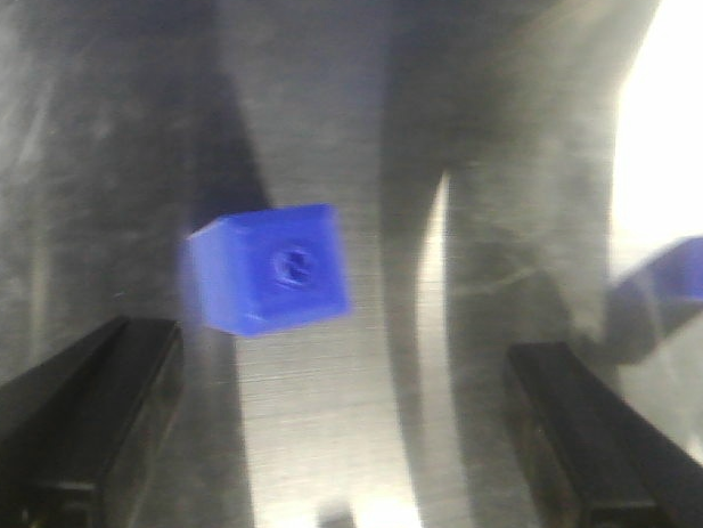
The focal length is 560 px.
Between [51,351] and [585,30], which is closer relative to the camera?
[51,351]

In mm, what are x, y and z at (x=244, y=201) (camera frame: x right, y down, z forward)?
(-52, -30, 271)

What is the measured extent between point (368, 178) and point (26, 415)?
9.54 inches

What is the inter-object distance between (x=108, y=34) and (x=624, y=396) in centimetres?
36.2

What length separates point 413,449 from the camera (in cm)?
29.9

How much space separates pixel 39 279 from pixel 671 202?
0.396 meters

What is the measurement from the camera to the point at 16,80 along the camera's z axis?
220 millimetres

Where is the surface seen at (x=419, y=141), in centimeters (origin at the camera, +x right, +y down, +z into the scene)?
(3.9, -7.0, 32.2)

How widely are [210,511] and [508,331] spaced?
188 mm

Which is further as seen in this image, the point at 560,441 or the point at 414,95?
the point at 414,95

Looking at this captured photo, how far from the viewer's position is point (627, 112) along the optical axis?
1.294ft

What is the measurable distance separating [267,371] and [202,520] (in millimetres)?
69

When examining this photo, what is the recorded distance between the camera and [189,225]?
25.7cm

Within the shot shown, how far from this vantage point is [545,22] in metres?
0.376

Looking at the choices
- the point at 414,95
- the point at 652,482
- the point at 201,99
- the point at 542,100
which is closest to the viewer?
the point at 652,482

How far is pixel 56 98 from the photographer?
22.9cm

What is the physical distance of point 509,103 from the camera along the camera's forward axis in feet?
1.170

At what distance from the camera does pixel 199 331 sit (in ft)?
0.835

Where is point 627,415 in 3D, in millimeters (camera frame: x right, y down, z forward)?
(43, 24, 91)

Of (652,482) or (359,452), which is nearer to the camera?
(652,482)

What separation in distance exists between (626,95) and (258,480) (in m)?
0.345

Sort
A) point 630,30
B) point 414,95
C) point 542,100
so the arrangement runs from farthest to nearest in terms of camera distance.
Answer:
1. point 630,30
2. point 542,100
3. point 414,95

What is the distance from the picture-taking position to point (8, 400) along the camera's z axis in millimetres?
80
